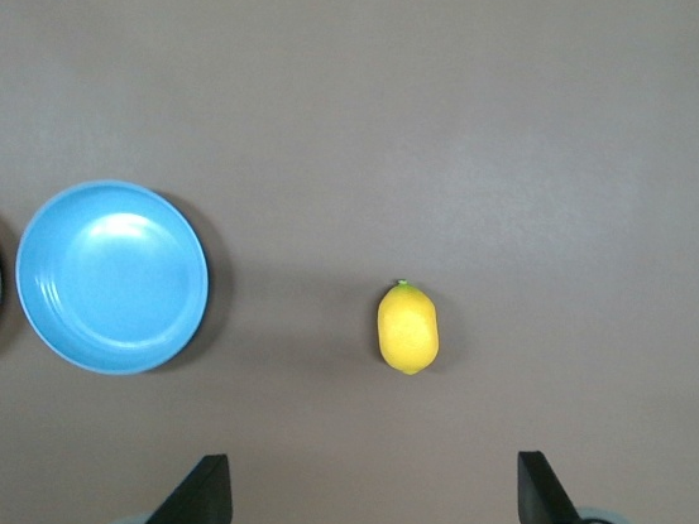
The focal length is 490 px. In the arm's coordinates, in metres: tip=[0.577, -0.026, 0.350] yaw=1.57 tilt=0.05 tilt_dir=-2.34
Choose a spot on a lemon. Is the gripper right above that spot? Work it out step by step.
Lemon: at (406, 320)
Going straight down, the gripper lands at: (405, 320)
Offset right in the image ≈ 0.001 m
Offset up in the image ≈ 0.000 m
Image right, in the arm's axes = (cos(yaw), sin(yaw)) = (cos(1.57), sin(1.57)) = (0.001, 1.000)
Image up, in the arm's axes = (-sin(yaw), cos(yaw)) = (-1.000, 0.001)
Move = offset right × image right + offset up × image up = 0.001 × (0.001, 1.000) + 0.000 × (-1.000, 0.001) = (0.000, 0.001) m
Target = tip + move = (0.577, -0.026) + (0.000, 0.001) = (0.577, -0.025) m
Length of the move = √(0.000² + 0.001²) = 0.001 m
Lined up (within 0.02 m)? 0.001 < 0.02, so yes
